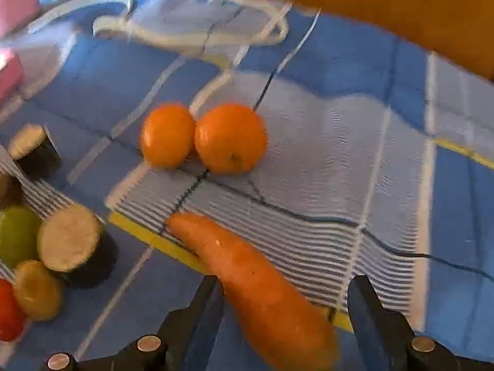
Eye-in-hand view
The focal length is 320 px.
In this photo, which edge of the green fruit near [13, 230] faces toward the carrot near [293, 337]: left or right?
Right

To get the green fruit near [13, 230] sliding toward the large orange near [230, 137], which side of it do I hit, right or left, camera view?
Left

Imagine walking toward the camera from a point far beyond both objects along its line of sight. Which would you reach second, the large orange near [230, 137] or the carrot near [293, 337]?
The carrot

Going from the bottom of the image toward the top, which do you get to later: the green fruit near [13, 230] or the carrot near [293, 337]?
The green fruit

Which of the green fruit near [13, 230] or the carrot near [293, 337] would a wiper moving downward from the image's top border reach sooner?
The green fruit

